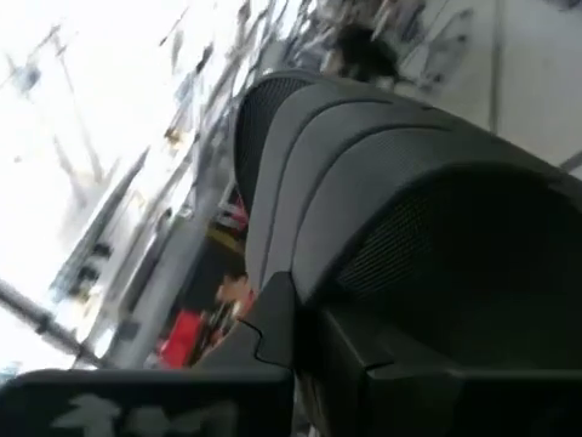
- Which one is more distant from the lens: point (x=123, y=67) or point (x=10, y=251)? Answer in a sentence.
- Point (x=123, y=67) sits farther back.
- Which one is more distant from the lens: point (x=261, y=329) or point (x=154, y=66)? Answer in a sentence.
- Point (x=154, y=66) sits farther back.
- Which one is more distant from the lens: point (x=39, y=143) or point (x=160, y=88)? Answer in a sentence.
- Point (x=160, y=88) sits farther back.
